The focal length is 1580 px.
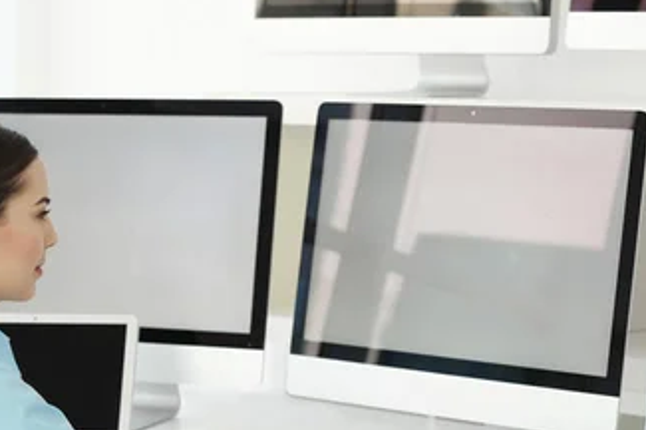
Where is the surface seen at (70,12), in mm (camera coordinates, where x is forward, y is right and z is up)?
(3316, -527, 421)

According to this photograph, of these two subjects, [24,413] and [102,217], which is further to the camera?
[102,217]

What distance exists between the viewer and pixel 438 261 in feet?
6.84

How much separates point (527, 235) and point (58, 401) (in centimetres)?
65

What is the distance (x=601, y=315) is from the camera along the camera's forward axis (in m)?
1.96

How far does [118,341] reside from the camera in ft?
6.88

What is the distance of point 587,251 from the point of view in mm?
1980

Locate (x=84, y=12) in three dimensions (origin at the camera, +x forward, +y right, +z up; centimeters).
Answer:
(329, -49, 42)

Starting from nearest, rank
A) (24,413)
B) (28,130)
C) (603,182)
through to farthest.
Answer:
(24,413)
(603,182)
(28,130)

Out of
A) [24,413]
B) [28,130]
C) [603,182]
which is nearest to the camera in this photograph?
[24,413]

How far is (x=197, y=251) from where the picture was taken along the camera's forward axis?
7.43 ft

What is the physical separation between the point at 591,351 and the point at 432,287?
0.24 metres

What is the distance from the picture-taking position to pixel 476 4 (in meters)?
2.28

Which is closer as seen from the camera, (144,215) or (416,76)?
(144,215)

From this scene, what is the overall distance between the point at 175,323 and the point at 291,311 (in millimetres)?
430

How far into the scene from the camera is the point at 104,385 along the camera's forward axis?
2.08 m

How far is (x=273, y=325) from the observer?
275 cm

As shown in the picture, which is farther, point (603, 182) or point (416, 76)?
point (416, 76)

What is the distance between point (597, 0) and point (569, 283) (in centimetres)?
42

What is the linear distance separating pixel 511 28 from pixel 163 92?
1.07 m

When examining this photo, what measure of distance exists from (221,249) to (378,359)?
30cm

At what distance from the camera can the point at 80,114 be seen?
2.34m

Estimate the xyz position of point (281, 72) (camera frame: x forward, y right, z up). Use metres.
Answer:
(2.92, -0.08, 0.26)
